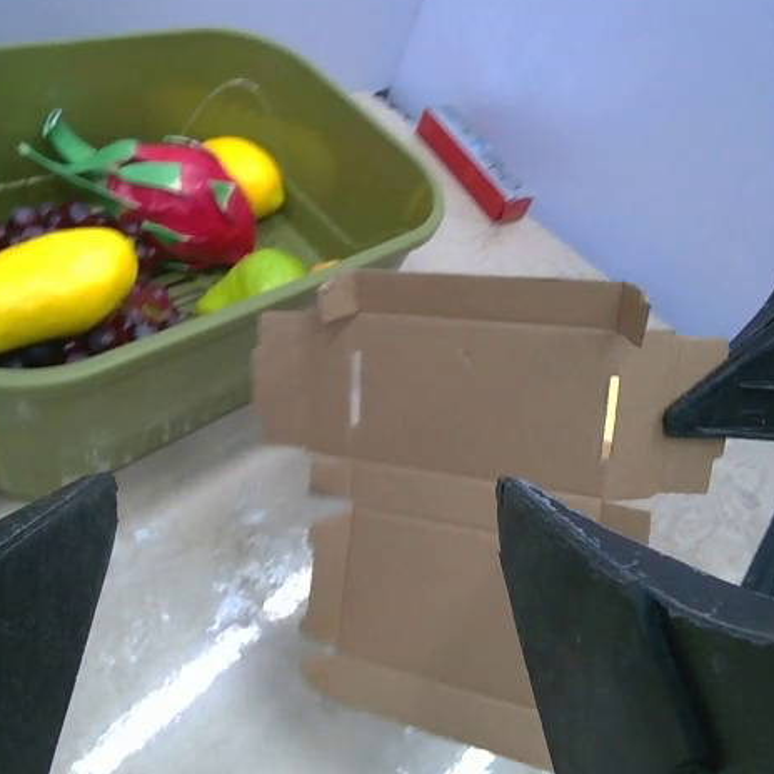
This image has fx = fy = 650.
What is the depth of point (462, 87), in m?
0.869
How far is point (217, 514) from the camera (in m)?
0.460
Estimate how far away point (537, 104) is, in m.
0.810
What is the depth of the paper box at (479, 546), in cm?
30.1
